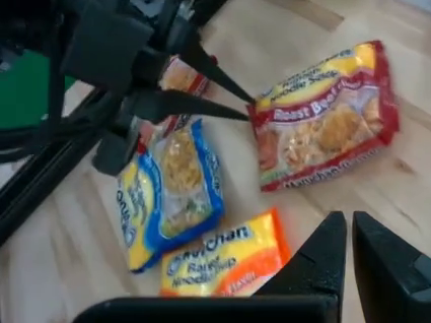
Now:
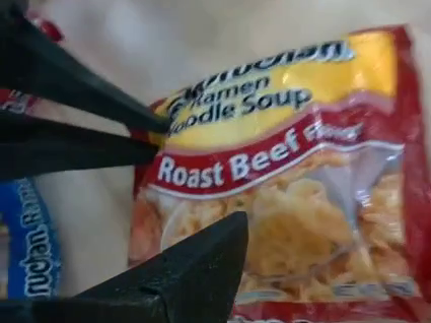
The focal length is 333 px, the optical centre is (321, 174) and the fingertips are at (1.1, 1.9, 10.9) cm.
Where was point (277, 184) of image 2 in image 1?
[331, 109]
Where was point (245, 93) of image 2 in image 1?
[309, 76]
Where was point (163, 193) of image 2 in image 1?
[278, 124]
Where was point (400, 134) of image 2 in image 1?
[378, 83]
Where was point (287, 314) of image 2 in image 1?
[337, 161]
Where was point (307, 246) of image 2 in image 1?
[344, 127]
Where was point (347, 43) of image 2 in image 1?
[352, 49]
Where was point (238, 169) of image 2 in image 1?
[315, 108]
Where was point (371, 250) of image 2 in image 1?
[366, 121]
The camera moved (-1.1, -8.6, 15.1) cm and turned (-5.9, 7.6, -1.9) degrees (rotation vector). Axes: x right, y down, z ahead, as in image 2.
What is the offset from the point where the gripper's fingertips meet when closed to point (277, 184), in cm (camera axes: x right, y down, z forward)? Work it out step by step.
In image 1: (331, 109)
Lens distortion: small
With the camera's turn undone = (331, 109) rotated by (5.9, -7.6, 1.9) degrees = (289, 72)
Parallax in y = 72 - 184 = -112 px
Pixels from centre = 72 - 174 = -102 px
Depth = (focal length · move down - pixels from centre · move ahead) / parallax = (333 · (-8.6) - (-102) · 15.1) / (-112) = (-2863.8 - (-1540.2)) / (-112) = -1323.6 / (-112) = 11.8 cm
Right of the camera = (x - centre x) · depth / focal length = (277 - 321) · 11.8 / 333 = -1.6 cm
Down from the camera = (y - centre y) · depth / focal length = (184 - 174) · 11.8 / 333 = 0.4 cm
From the fingertips = (right, down, depth) - fingertips = (-1.6, 0.4, 11.8) - (1.1, 1.9, 10.9) = (-2.7, -1.5, 0.9) cm
Would closing now pinch that exact spot? maybe
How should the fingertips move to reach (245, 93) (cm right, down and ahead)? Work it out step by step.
In image 1: (309, 76)
Lens distortion: small
With the camera's turn undone = (309, 76) rotated by (5.9, -7.6, 1.9) degrees = (267, 35)
Parallax in y = 35 - 93 = -58 px
Pixels from centre = 35 - 174 = -139 px
Depth = (focal length · move down - pixels from centre · move ahead) / parallax = (333 · (-8.6) - (-139) · 15.1) / (-58) = (-2863.8 - (-2098.9)) / (-58) = -764.9 / (-58) = 13.2 cm
Right of the camera = (x - centre x) · depth / focal length = (245 - 321) · 13.2 / 333 = -3.0 cm
Down from the camera = (y - centre y) · depth / focal length = (93 - 174) · 13.2 / 333 = -3.2 cm
From the fingertips = (right, down, depth) - fingertips = (-3.0, -3.2, 13.2) - (1.1, 1.9, 10.9) = (-4.1, -5.1, 2.3) cm
Would closing now pinch that exact spot? no
